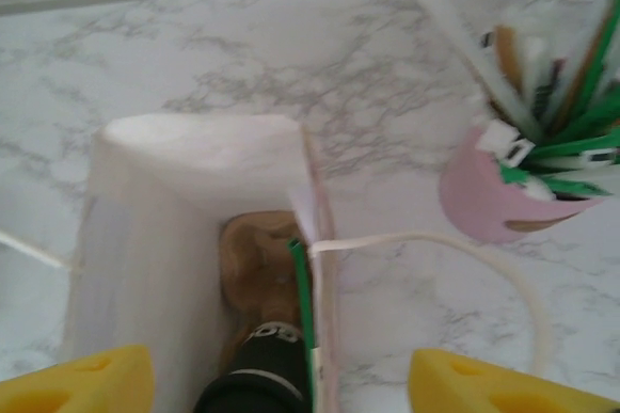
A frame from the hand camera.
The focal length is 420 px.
Hey, if someone wanted to slide the white paper bag at [156, 234] so it lines up with the gripper, would they push it right or left in the photo? Format: JSON
=> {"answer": "right"}
For the white paper bag at [156, 234] to end up at the takeout coffee at [254, 407], does it shift right or left? Format: JSON
=> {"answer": "right"}
Quick one: is the brown pulp carrier at [257, 255] right or left of the gripper in the frame? Format: JSON
=> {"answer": "left"}
Which vertical direction in the frame gets the white paper bag at [156, 234] over to the takeout coffee at [254, 407]? Format: JSON
=> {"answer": "down"}
Destination is the white paper bag at [156, 234]. Moving the brown pulp carrier at [257, 255] there: closer to the camera or farther from the camera? Format: JSON
=> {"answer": "closer"}
To reach the brown pulp carrier at [257, 255] in this image, which way should the takeout coffee at [254, 407] go vertically? Format: JSON
=> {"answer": "up"}
If the brown pulp carrier at [257, 255] stays put, does the takeout coffee at [254, 407] need a nudge closer to the camera or farther from the camera to meet it? Format: JSON
=> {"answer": "farther"}
